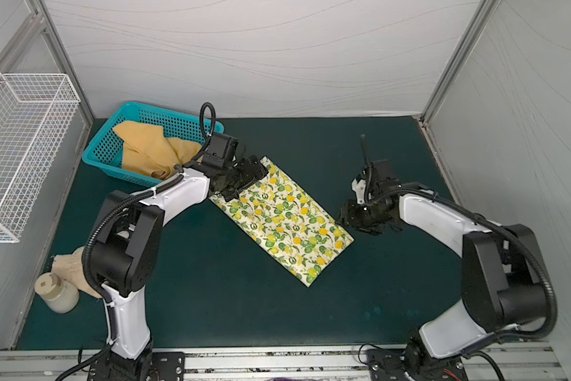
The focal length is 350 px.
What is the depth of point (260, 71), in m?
1.128
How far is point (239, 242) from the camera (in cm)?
94.1
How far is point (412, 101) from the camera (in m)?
1.236
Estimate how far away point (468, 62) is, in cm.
107.4
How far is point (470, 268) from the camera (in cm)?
49.1
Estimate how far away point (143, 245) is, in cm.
50.4
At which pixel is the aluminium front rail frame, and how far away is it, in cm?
(232, 372), 76.6 cm
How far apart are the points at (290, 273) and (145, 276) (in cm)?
46.4
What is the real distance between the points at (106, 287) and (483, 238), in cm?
54.3
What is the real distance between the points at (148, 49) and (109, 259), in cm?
71.6
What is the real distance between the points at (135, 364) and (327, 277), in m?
0.484
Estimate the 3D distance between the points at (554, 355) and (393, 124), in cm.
73.8
